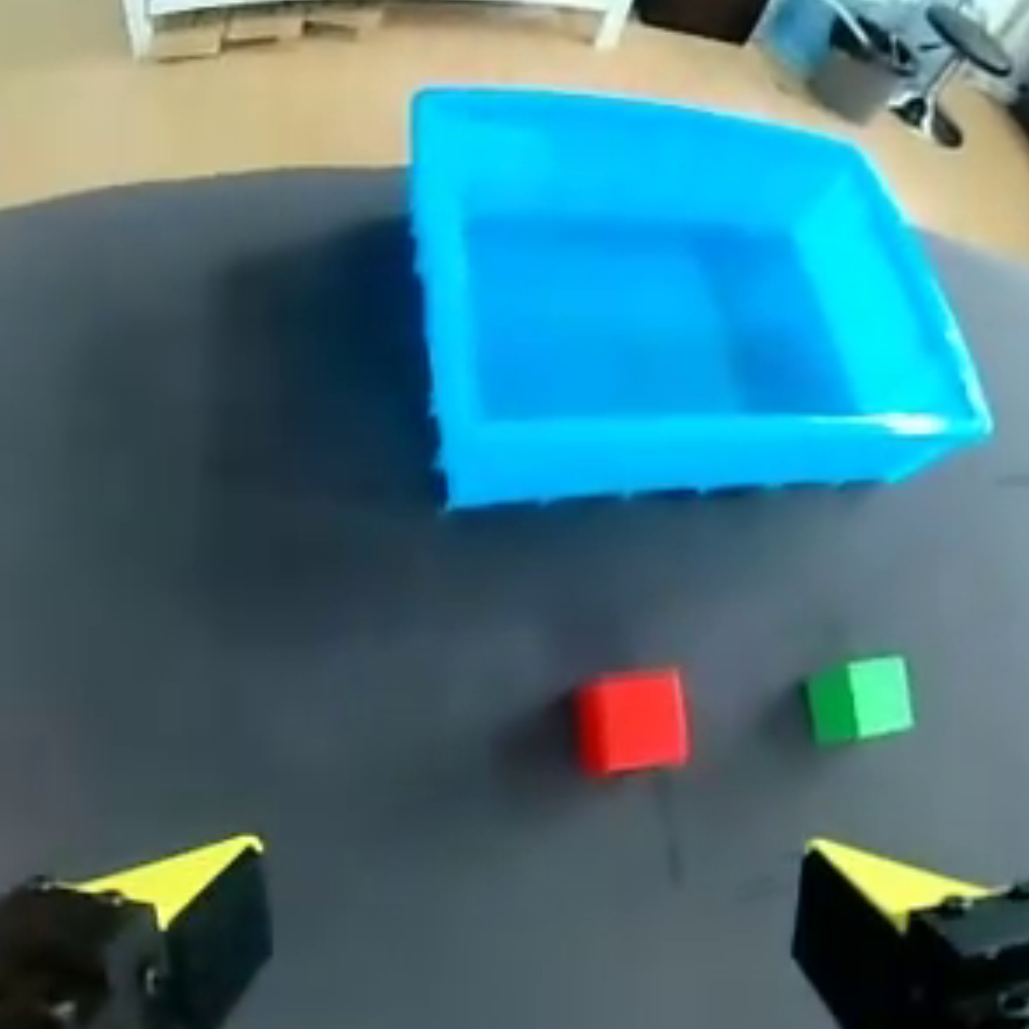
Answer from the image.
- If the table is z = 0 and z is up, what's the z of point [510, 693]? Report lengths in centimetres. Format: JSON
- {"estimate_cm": 0.0}
